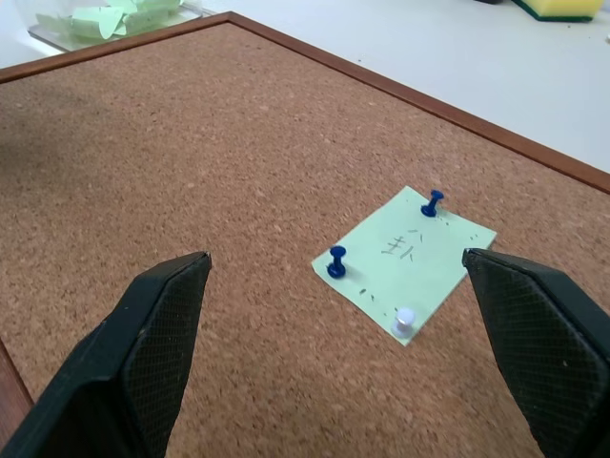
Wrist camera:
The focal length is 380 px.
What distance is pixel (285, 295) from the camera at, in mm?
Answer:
Depth: 150 millimetres.
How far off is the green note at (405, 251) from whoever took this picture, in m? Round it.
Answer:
I'd say 0.17 metres.
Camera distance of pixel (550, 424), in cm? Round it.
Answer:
Roughly 7 centimetres from the viewpoint.
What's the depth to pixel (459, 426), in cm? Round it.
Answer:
Estimated at 12 centimetres.
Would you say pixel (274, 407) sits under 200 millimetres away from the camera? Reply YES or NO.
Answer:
YES
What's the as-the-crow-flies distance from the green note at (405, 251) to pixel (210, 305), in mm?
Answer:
Around 88 millimetres, point to point.
